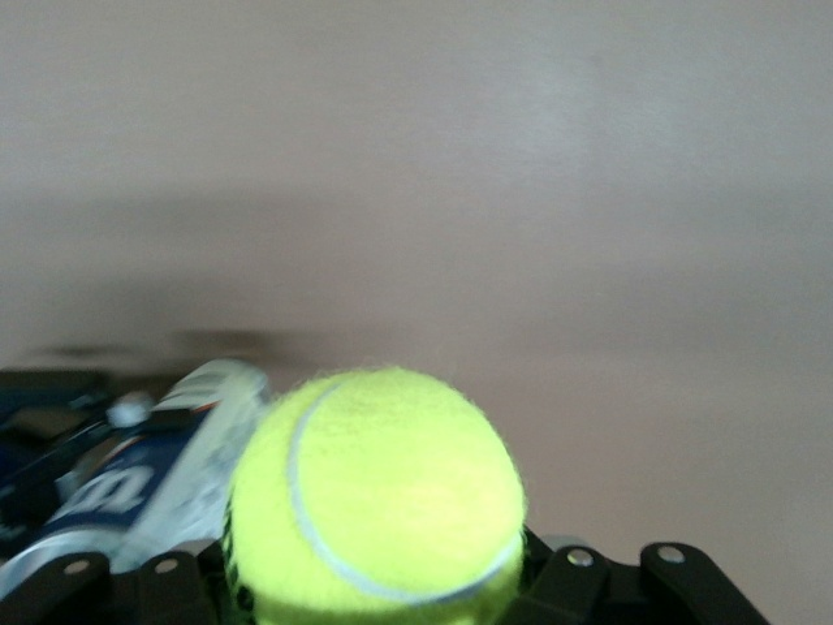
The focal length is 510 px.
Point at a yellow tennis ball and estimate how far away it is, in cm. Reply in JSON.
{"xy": [378, 508], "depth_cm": 10.0}
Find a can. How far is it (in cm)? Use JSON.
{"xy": [154, 498], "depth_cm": 23.1}
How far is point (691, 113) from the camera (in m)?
0.373
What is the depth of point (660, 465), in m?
0.464
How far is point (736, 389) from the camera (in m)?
0.448
